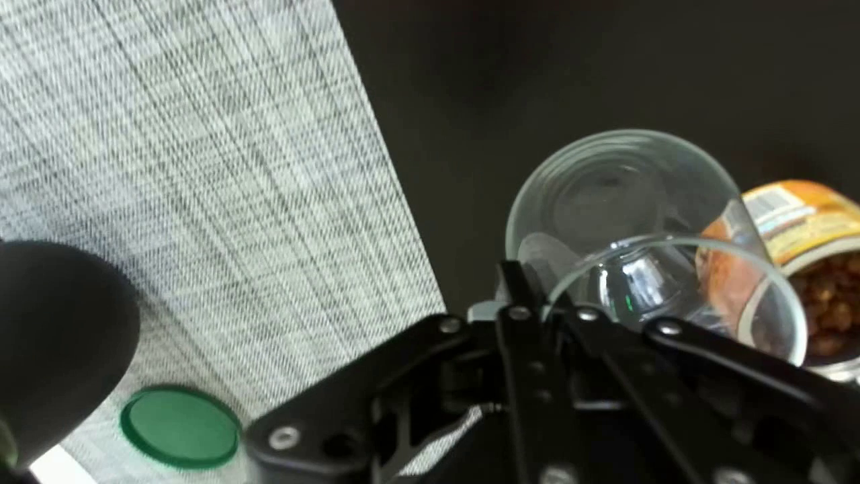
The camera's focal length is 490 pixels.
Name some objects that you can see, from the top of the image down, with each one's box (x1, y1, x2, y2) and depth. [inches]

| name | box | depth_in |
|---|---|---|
| gray woven placemat | [0, 0, 443, 484] | 10.3 |
| black cylindrical object | [0, 241, 140, 469] | 9.6 |
| green plastic lid | [120, 386, 241, 469] | 14.5 |

